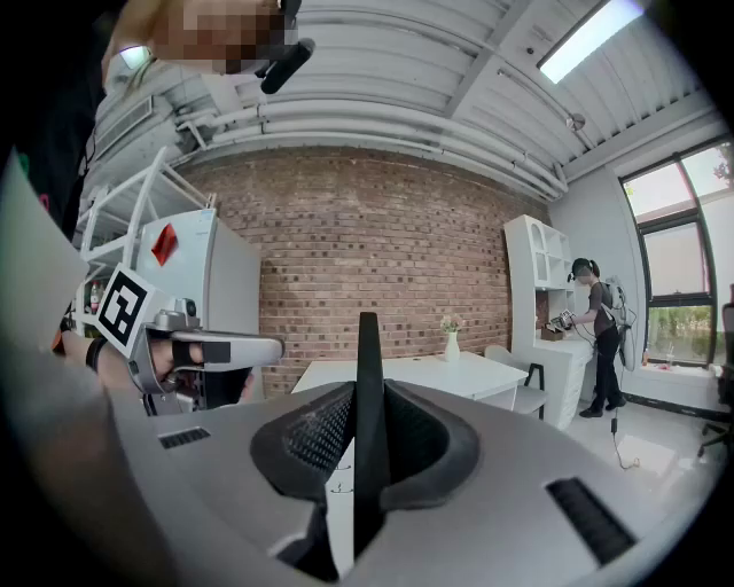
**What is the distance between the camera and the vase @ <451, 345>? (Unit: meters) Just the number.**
1.1

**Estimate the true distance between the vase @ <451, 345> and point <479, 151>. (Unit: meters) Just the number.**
1.8

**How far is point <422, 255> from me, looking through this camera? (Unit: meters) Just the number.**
1.4

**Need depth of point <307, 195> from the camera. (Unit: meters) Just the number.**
1.3

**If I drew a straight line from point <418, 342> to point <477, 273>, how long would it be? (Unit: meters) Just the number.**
0.9

